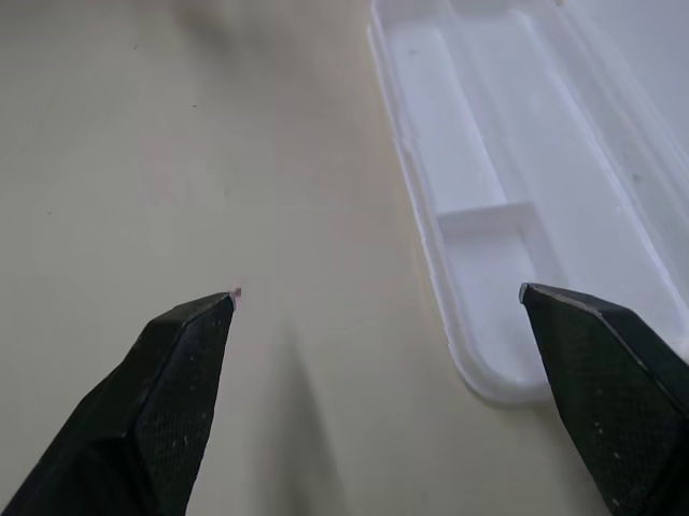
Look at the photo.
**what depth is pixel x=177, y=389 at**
It's about 68 millimeters away.

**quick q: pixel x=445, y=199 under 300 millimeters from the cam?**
Yes.

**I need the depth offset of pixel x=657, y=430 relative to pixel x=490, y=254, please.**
That's about -94 millimeters.

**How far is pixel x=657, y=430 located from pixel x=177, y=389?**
Straight line: 71 millimeters.

